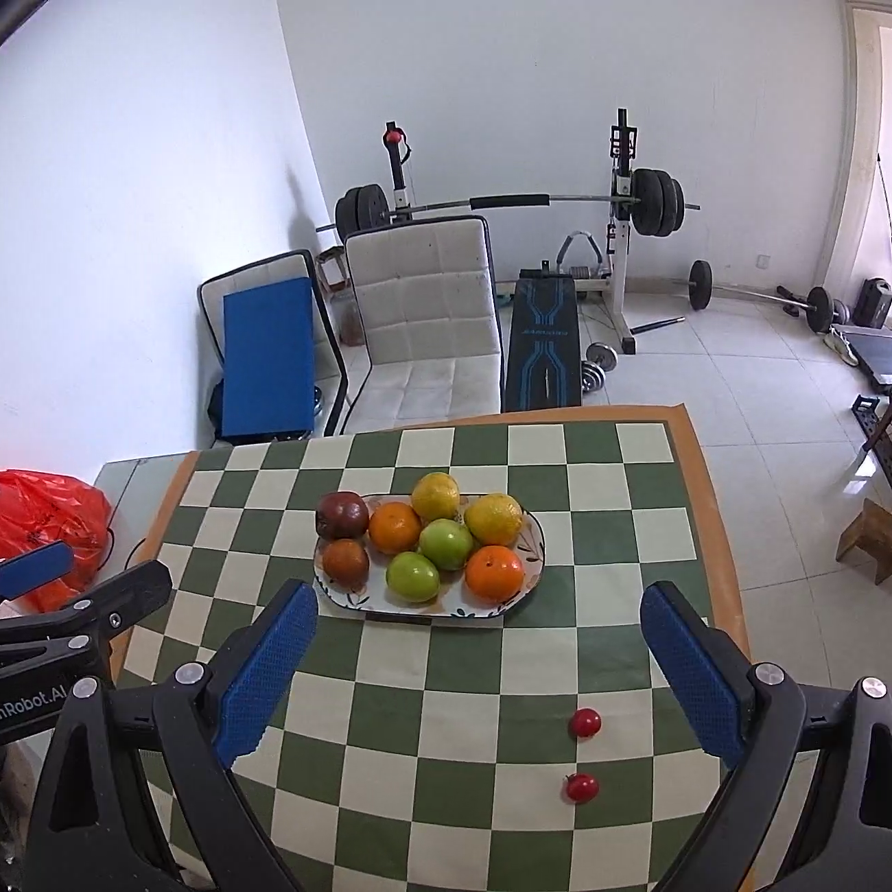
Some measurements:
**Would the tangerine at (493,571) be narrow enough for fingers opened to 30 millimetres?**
no

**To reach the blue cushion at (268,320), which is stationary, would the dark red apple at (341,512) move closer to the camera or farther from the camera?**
farther

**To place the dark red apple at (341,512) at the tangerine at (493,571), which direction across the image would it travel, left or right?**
right

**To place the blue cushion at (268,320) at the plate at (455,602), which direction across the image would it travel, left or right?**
right

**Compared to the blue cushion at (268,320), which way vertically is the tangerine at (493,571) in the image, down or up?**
down

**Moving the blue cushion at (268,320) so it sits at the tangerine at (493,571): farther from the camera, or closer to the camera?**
closer

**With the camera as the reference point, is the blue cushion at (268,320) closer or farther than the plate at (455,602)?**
farther

